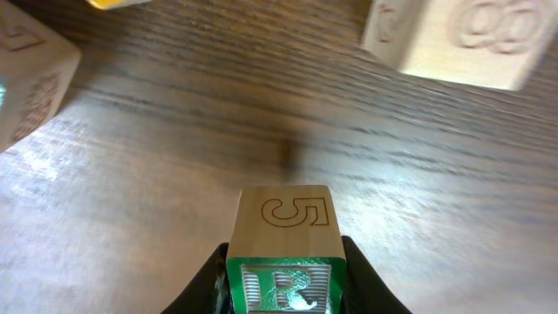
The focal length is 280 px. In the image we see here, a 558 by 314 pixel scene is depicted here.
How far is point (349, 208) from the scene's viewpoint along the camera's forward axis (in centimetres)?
12.6

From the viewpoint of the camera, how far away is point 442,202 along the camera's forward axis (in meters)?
0.128

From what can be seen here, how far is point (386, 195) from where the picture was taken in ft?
0.406

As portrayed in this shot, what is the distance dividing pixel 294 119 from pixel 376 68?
0.032 metres

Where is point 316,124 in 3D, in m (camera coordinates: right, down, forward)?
(0.013, -0.012, 0.104)

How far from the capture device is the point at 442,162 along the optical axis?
0.380 ft

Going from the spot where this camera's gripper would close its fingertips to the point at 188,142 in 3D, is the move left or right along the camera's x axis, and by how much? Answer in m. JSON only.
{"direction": "left", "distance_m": 0.033}

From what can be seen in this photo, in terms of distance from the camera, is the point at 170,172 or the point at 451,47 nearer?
the point at 451,47

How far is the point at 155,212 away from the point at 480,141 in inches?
5.41

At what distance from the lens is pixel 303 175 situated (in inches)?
4.56

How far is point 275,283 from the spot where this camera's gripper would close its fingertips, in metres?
0.020

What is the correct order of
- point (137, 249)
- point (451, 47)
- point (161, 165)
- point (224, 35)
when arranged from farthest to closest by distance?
1. point (137, 249)
2. point (161, 165)
3. point (224, 35)
4. point (451, 47)

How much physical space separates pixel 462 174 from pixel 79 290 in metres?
0.197

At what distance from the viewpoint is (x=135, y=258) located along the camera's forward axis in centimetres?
13.7

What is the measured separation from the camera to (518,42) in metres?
0.060

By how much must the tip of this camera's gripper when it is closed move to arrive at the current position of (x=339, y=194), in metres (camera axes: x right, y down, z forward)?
(0.027, -0.018, 0.027)

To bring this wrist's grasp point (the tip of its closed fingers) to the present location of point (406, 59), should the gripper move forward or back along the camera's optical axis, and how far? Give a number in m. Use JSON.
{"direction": "back", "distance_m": 0.033}

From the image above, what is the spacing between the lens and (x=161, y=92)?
95 millimetres

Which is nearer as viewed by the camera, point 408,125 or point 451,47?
point 451,47

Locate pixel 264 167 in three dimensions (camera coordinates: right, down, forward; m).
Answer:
(-0.006, 0.004, 0.113)

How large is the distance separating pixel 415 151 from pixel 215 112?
79mm

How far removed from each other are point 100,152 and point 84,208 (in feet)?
0.103

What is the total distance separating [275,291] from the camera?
0.251ft

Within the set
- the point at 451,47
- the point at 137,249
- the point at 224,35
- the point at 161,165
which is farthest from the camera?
the point at 137,249

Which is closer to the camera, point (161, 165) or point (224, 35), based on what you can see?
point (224, 35)

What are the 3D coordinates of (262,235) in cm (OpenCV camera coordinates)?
(-0.5, 2.1, 7.8)

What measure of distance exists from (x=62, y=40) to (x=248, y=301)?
9.1 cm
